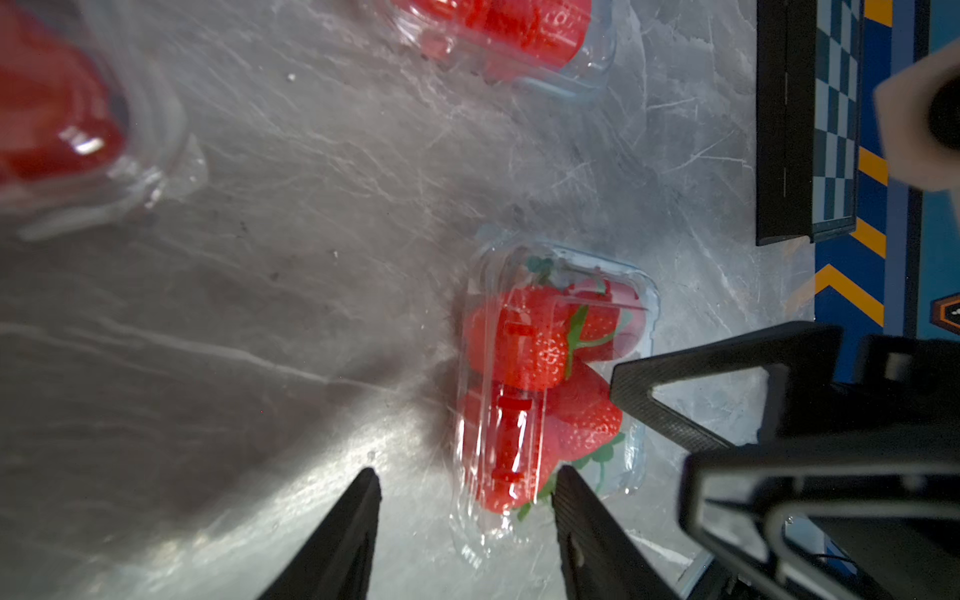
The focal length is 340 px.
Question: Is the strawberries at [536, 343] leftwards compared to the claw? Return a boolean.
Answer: false

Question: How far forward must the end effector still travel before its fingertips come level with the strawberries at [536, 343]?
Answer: 1.6 inches

